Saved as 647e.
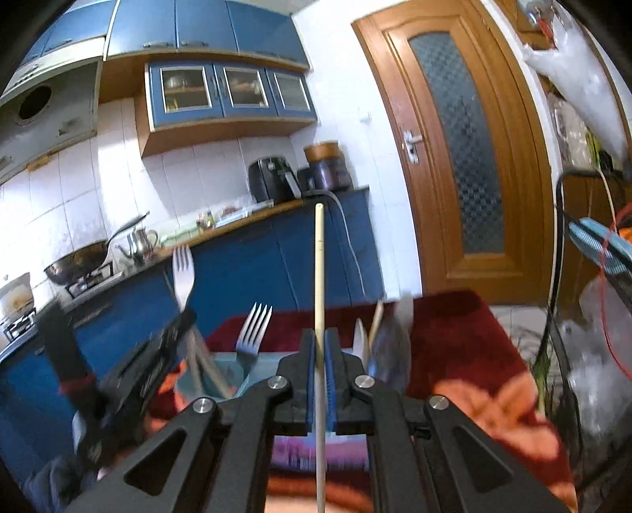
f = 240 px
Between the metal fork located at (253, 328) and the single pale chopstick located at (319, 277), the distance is 0.124 m.
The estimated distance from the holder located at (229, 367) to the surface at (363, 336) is 0.153 m.
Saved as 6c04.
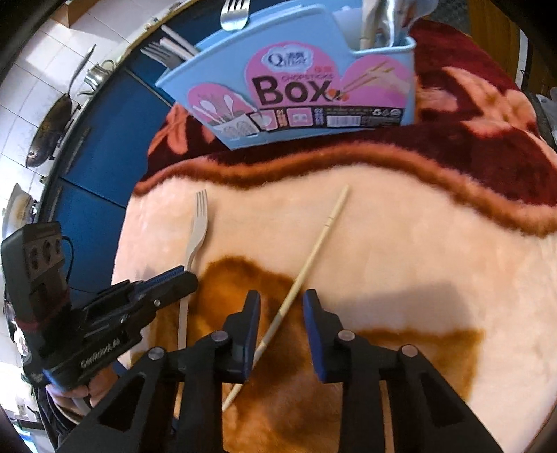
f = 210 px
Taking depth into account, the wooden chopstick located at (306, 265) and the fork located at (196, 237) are 0.102 m apart.
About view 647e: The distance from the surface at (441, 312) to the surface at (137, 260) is 1.171 m.
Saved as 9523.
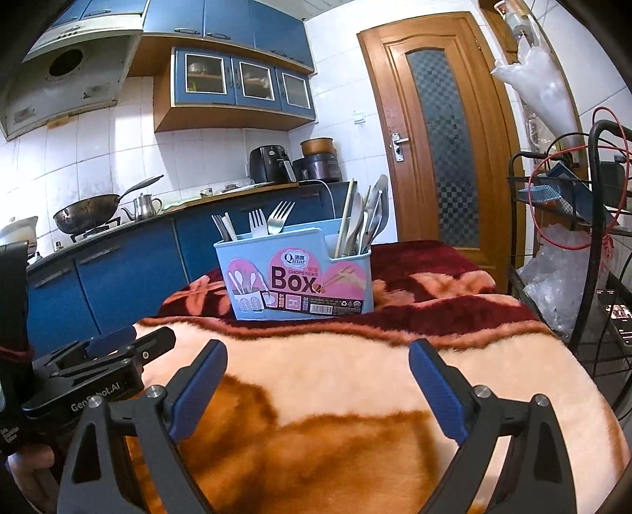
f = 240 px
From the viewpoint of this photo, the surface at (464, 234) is 1.234 m away.
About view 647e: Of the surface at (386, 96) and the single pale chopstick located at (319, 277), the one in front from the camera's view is the single pale chopstick located at (319, 277).
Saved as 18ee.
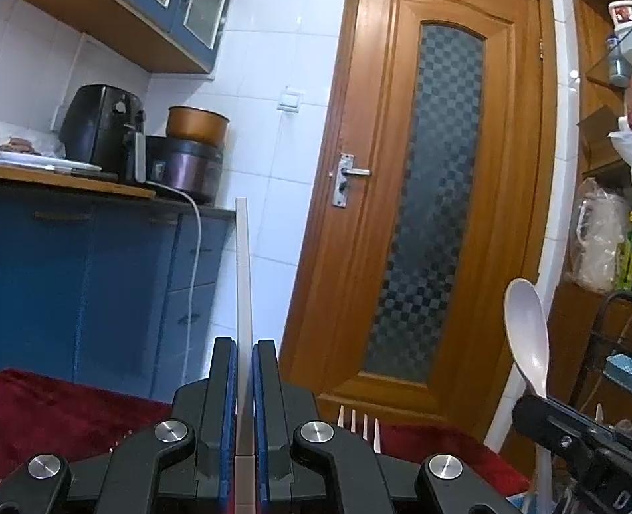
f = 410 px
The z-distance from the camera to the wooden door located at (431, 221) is 1.354 m.
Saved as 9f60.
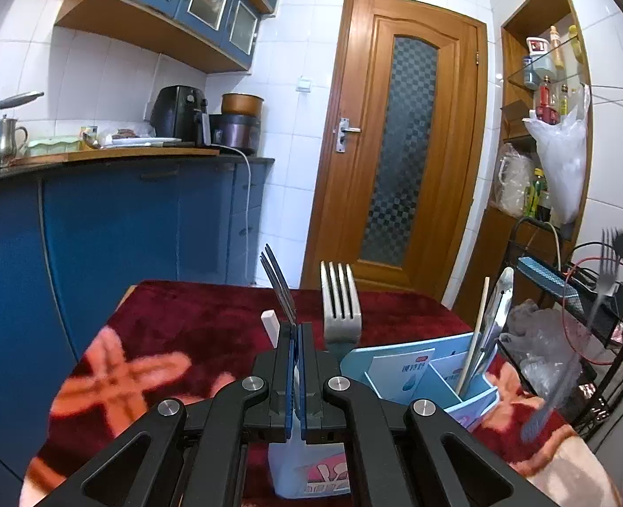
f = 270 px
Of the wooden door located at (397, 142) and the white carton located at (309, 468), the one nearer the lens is the white carton.
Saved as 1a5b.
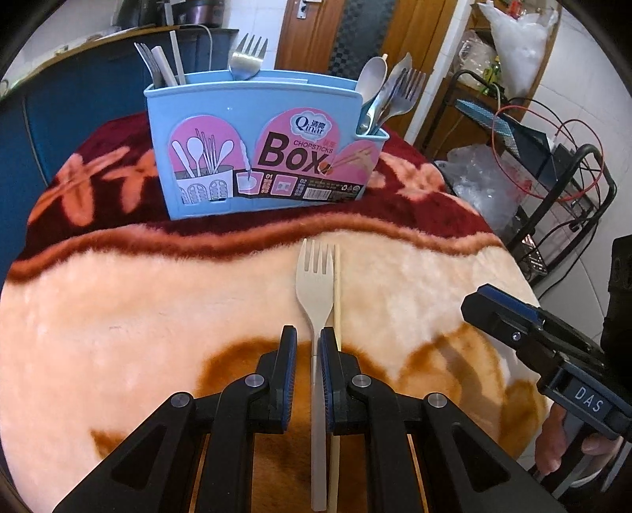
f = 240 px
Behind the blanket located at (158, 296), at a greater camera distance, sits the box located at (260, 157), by 0.024 m.
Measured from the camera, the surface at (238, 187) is 0.169 m away.
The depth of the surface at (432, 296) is 0.174 m.
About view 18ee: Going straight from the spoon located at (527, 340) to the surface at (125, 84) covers 1.618 m.
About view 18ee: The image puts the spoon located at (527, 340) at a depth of 0.193 m.
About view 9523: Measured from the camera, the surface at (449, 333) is 0.201 m away.
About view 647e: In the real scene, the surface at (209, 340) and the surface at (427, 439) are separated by 0.504 m, point to point.
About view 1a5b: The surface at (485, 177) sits 0.371 m from the camera.
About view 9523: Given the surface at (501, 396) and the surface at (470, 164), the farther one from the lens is the surface at (470, 164).
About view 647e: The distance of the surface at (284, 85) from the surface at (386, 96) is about 0.636 m.
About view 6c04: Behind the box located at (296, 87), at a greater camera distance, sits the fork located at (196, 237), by 0.061 m.
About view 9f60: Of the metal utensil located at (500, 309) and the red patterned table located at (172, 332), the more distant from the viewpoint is the red patterned table.
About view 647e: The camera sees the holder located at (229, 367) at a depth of 0.236 m.
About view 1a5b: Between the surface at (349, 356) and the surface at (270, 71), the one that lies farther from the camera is the surface at (270, 71).
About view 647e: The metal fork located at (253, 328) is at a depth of 0.233 m.
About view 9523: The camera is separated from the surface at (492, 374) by 0.139 m.
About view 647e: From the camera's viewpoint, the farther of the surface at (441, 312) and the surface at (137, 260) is the surface at (137, 260).
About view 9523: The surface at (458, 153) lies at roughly 1.076 m from the camera.
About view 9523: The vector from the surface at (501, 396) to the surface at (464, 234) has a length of 1.381 m.
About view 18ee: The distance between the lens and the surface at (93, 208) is 0.734 m.
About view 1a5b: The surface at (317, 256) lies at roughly 0.170 m from the camera.
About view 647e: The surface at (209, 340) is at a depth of 0.476 m.
